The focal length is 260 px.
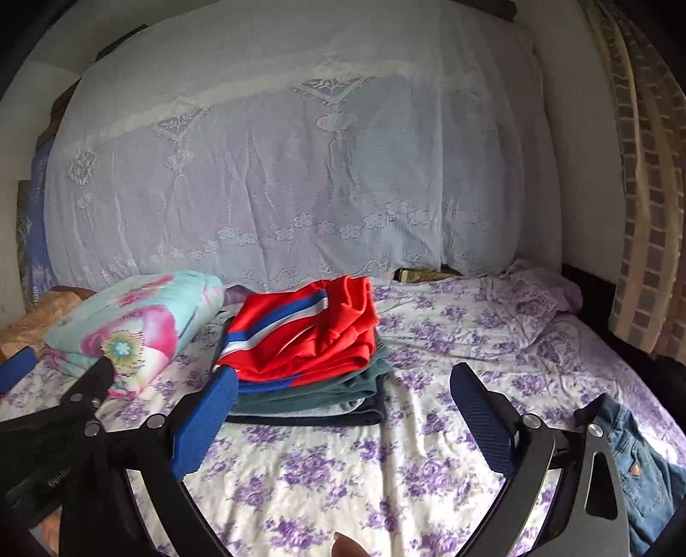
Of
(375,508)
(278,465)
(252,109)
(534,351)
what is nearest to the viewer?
(375,508)

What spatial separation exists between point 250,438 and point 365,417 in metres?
0.170

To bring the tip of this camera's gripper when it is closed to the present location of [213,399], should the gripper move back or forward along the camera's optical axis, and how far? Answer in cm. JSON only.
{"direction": "back", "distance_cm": 4.6}

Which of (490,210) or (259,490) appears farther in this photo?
(490,210)

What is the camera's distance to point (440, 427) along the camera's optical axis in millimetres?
326

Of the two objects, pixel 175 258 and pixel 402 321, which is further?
pixel 175 258

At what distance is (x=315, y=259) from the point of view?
2.121 ft

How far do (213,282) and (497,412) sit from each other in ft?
2.319

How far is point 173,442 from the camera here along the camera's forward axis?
0.058 m

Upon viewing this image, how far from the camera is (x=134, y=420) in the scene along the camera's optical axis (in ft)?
0.931

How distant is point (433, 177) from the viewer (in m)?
0.551

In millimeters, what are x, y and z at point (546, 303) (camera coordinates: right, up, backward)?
(487, -28, -503)

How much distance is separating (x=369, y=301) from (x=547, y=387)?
0.388 meters

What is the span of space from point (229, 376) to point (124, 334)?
43.7 centimetres

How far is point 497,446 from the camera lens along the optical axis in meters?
0.065

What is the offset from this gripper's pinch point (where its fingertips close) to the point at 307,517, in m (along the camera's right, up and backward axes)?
(-0.042, -0.206, -0.075)

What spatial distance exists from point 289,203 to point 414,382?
1.609ft

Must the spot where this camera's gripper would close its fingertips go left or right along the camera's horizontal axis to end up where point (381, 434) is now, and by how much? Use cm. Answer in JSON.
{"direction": "right", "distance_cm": 5.1}

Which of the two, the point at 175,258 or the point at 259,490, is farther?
the point at 175,258

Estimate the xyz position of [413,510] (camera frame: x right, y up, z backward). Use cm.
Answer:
(7.6, -24.1, -20.8)

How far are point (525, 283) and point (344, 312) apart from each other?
20.42 inches

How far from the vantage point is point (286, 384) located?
312mm

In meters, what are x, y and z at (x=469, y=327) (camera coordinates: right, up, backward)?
(0.270, -0.077, -0.526)

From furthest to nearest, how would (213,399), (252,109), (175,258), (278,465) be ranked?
(175,258)
(252,109)
(278,465)
(213,399)

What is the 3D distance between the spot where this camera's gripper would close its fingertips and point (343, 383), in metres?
0.202

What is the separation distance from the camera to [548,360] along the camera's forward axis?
42.4 cm

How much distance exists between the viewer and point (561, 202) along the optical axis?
0.569 meters
